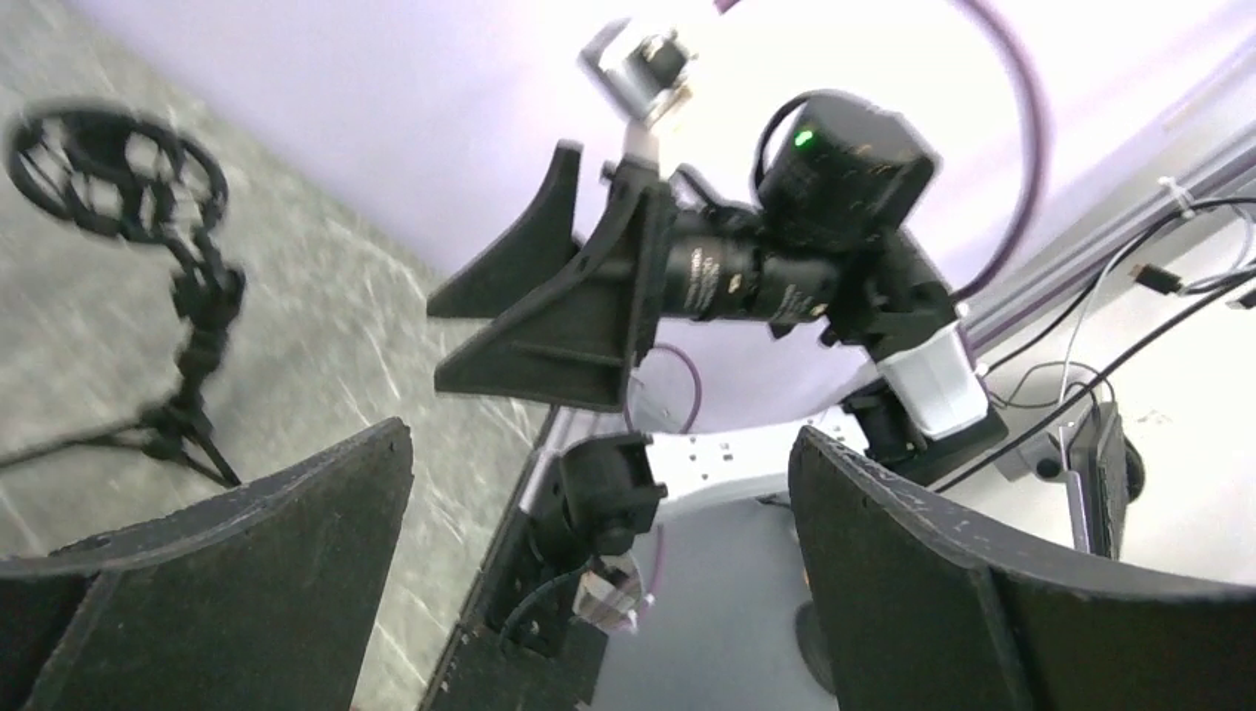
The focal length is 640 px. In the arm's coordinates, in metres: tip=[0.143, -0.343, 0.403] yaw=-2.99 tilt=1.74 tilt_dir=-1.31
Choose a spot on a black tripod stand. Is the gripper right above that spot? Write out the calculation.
Black tripod stand: at (76, 141)
Where the gripper would land: below the picture
Error right in the picture: about -0.219 m
Error up in the picture: about 0.210 m
Picture right, in the arm's axes = (cos(yaw), sin(yaw)) = (cos(-2.99), sin(-2.99)) = (-0.989, -0.151)
Picture up, in the arm's axes = (-sin(yaw), cos(yaw)) = (0.151, -0.989)
Move = error right * picture right + error up * picture up = -0.219 * (-0.989, -0.151) + 0.210 * (0.151, -0.989) = (0.248, -0.175) m
Goal = tip + move = (0.143, -0.343) + (0.248, -0.175) = (0.391, -0.518) m
Length of the move = sqrt(0.248^2 + (-0.175)^2) = 0.304 m
Lined up (within 0.02 m)? 0.304 >= 0.02, so no
